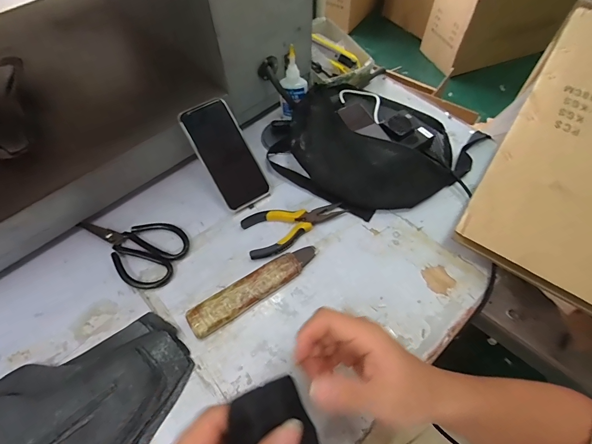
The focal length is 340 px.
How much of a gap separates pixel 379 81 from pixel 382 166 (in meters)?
0.262

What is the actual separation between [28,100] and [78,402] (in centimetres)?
43.9

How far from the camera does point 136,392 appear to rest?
378 millimetres

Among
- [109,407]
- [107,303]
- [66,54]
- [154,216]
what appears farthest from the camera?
[66,54]

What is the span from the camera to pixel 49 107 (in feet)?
1.686

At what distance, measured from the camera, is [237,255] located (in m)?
0.479

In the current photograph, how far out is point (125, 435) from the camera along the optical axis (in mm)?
357

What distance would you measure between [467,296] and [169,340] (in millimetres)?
383

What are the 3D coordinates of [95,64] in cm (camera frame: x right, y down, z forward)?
(-34.6, -27.0, 58.0)

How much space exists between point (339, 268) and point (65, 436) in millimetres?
367

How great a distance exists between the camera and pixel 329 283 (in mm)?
455

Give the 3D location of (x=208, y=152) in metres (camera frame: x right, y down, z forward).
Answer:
(-0.129, -0.104, 0.501)

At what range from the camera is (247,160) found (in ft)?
1.689

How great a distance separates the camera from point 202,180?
547 mm

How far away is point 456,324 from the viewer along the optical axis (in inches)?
16.71

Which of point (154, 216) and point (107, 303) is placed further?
point (154, 216)

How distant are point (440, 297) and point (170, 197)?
0.425 metres

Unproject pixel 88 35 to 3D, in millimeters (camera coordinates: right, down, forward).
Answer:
(-385, -347, 626)

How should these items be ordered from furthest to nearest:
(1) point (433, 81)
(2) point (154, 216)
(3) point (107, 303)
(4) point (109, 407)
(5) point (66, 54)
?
(1) point (433, 81)
(5) point (66, 54)
(2) point (154, 216)
(3) point (107, 303)
(4) point (109, 407)

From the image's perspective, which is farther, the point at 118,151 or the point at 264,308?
the point at 118,151

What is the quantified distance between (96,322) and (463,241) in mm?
496

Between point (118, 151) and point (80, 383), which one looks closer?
point (80, 383)

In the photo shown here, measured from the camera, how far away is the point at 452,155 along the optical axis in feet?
1.781
